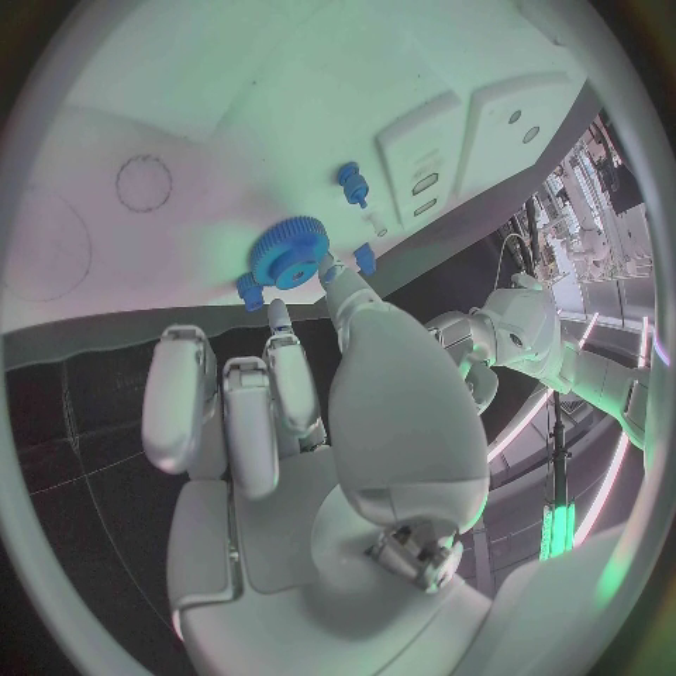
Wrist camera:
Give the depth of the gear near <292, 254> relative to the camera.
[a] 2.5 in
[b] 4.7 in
b

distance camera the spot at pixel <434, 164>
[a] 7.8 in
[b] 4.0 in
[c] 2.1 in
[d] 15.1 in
b

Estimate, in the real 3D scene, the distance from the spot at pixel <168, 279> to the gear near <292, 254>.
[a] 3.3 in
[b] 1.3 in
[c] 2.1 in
a

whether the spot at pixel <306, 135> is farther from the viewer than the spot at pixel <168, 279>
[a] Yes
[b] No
b

